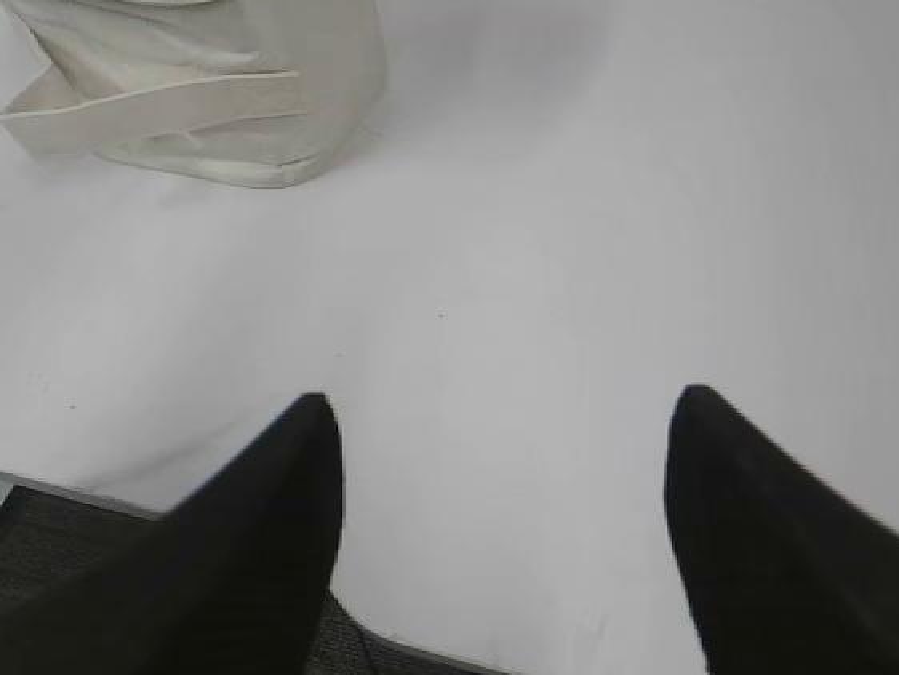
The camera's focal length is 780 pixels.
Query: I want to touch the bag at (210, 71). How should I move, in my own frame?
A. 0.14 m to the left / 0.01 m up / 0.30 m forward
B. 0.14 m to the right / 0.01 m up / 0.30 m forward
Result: A.
